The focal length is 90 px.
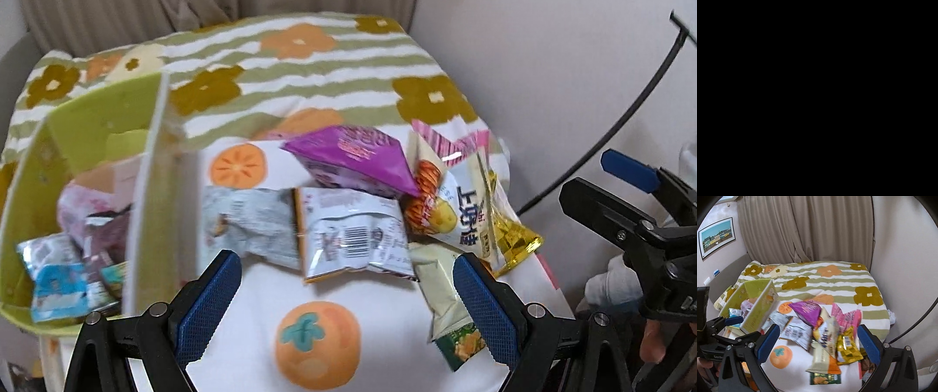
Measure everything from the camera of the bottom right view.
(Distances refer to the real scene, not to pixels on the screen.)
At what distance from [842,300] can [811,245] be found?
0.963m

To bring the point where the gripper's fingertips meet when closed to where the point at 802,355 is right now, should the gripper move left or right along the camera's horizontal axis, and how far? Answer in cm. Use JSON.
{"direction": "left", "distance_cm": 5.4}

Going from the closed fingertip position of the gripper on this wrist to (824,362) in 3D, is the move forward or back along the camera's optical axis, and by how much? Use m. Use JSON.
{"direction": "forward", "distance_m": 0.085}

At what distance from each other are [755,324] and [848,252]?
1.387 meters

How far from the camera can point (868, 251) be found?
1.023 m

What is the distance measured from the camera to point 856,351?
21.0cm

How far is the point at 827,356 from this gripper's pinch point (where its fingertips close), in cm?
16.2

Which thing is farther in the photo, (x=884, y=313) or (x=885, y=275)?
(x=885, y=275)

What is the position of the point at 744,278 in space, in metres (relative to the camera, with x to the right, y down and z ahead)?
(-1.024, -0.285, 0.957)

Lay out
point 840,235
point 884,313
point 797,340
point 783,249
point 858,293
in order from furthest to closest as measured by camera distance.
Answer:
point 783,249
point 840,235
point 858,293
point 884,313
point 797,340

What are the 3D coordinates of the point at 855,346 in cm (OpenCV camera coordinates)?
(10.8, 13.7, 22.6)

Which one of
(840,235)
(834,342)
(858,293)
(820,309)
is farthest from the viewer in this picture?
(840,235)

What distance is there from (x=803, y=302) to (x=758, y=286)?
34.2 centimetres

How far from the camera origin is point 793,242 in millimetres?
1140

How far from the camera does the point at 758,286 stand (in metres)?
0.467

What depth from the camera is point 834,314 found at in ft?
1.046

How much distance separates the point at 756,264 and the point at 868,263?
1753 millimetres

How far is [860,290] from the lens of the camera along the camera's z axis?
732mm

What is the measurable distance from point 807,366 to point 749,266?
158.4cm

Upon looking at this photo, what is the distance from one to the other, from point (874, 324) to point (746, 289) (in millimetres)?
864

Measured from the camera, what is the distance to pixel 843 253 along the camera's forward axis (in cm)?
122.1

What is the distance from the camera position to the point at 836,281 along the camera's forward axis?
88.4 centimetres

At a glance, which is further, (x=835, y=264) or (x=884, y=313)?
(x=835, y=264)

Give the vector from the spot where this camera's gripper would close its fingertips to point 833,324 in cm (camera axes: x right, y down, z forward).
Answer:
(3.8, 2.8, 10.0)

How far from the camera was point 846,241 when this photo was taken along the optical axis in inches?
41.84

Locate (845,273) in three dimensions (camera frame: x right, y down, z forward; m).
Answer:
(0.307, -0.290, 0.969)

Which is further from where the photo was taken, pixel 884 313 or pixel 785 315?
pixel 884 313
